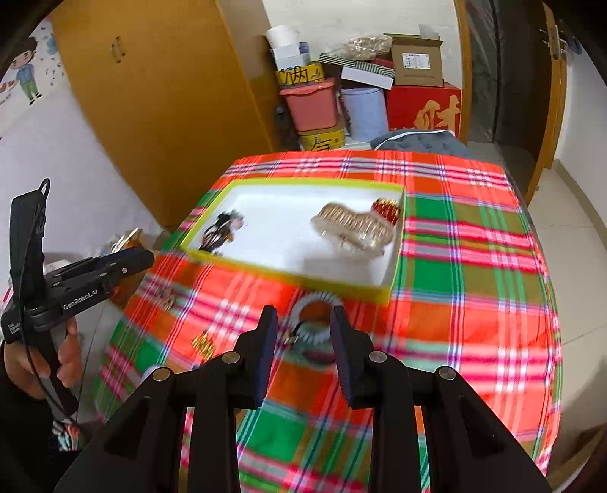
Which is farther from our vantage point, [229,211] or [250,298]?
[229,211]

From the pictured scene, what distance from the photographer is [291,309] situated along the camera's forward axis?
0.239 metres

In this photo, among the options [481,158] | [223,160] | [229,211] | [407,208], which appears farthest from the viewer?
[481,158]

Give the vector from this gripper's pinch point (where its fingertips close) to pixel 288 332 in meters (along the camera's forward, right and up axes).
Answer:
(0.095, -0.015, -0.041)

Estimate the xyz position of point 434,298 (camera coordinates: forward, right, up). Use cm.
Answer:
(20.4, 13.3, -4.4)

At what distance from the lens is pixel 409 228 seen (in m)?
0.267

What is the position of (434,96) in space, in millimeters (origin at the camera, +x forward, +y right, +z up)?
(770, 616, 735)

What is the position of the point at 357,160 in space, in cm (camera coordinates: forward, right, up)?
(38.0, 9.7, 16.5)

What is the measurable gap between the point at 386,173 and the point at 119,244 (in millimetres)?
1027

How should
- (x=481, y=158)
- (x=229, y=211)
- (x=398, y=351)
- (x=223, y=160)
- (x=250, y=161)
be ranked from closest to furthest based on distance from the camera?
(x=398, y=351), (x=229, y=211), (x=250, y=161), (x=223, y=160), (x=481, y=158)

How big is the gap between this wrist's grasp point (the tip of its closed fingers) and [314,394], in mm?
101

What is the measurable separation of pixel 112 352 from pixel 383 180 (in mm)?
509

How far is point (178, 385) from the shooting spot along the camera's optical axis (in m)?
0.066

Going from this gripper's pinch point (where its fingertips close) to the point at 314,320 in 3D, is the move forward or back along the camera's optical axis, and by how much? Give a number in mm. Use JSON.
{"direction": "forward", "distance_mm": 96}

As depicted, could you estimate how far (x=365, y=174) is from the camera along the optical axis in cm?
35.3

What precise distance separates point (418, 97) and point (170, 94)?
1.030 m

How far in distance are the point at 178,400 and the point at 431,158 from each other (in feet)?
1.485

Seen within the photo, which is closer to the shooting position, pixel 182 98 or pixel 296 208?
pixel 296 208

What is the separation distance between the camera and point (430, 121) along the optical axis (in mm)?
880

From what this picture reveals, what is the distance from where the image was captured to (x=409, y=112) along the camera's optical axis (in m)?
0.865

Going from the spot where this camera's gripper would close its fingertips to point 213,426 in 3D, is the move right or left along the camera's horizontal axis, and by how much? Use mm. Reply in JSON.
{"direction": "left", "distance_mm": 25}

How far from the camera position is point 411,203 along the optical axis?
29.2cm

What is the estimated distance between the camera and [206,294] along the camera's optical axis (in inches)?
10.99

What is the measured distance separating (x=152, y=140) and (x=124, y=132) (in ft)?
0.564

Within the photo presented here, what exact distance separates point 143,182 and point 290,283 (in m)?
1.087

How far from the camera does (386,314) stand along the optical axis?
0.210 meters

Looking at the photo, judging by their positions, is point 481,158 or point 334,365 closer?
point 334,365
